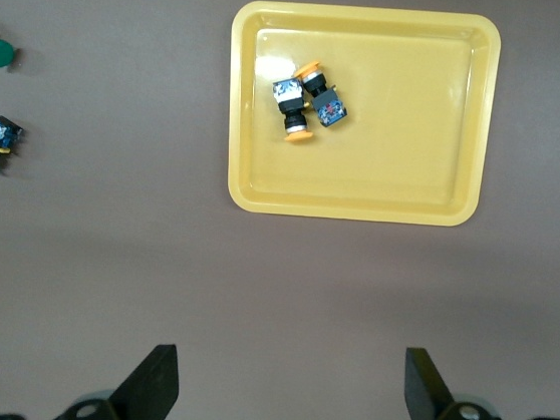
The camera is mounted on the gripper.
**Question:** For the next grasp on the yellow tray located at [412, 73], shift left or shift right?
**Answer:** right

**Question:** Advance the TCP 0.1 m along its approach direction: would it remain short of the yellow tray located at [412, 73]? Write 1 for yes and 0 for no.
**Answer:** 1

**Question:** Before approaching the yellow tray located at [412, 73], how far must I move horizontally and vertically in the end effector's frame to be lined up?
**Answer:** right: 0.136 m, up: 0.205 m

